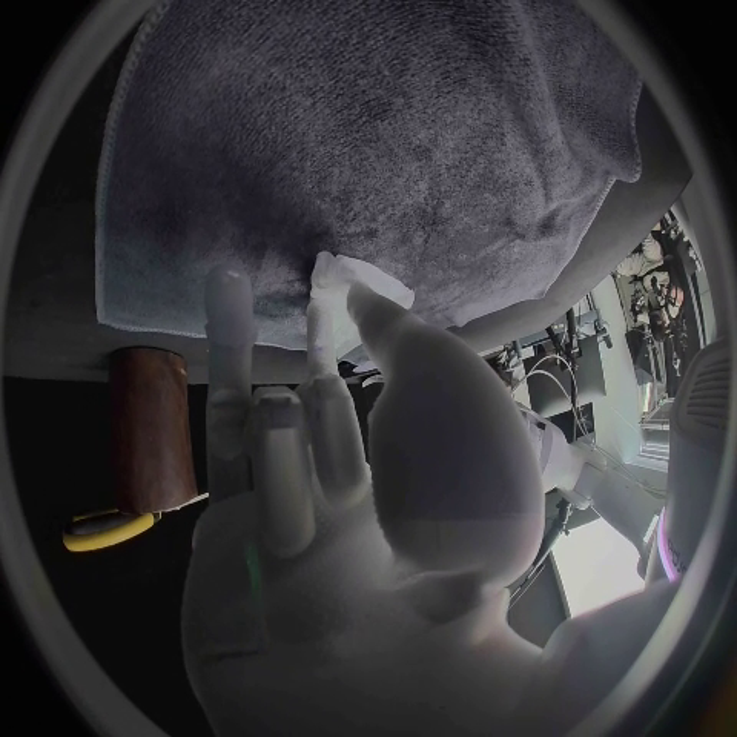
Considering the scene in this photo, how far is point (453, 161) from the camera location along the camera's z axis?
0.063 metres

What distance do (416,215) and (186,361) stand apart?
235 millimetres

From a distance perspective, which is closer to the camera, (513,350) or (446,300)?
(446,300)

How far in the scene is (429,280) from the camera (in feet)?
0.492

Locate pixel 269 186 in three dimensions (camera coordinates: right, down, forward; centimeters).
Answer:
(-3.4, -5.4, 6.0)

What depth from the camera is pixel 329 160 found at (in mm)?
58

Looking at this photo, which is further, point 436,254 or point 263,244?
point 436,254

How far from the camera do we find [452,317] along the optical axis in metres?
0.234

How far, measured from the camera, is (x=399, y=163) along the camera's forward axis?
0.209ft

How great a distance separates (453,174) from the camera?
2.71 inches

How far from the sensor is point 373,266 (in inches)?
4.90

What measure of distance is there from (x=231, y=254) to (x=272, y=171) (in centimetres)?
4.3

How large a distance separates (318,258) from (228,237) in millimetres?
46

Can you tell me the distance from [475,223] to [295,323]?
5.64 inches

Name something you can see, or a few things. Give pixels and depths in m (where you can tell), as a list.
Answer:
- mask [384,284]: 0.135 m
- holder [152,423]
- mat [386,138]: 0.054 m

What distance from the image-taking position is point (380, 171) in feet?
0.216

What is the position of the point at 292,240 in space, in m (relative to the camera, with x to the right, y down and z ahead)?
(-0.034, -0.049, 0.088)

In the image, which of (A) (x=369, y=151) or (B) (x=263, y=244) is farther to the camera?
(B) (x=263, y=244)
